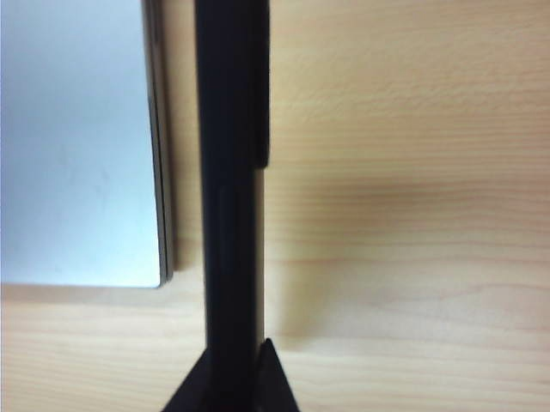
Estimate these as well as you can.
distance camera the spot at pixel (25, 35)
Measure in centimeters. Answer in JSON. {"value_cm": 20.2}
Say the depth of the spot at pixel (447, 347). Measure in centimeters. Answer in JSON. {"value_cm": 18.4}
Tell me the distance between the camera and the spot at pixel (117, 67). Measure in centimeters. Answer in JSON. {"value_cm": 19.2}
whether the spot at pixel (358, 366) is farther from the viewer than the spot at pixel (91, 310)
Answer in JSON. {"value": false}
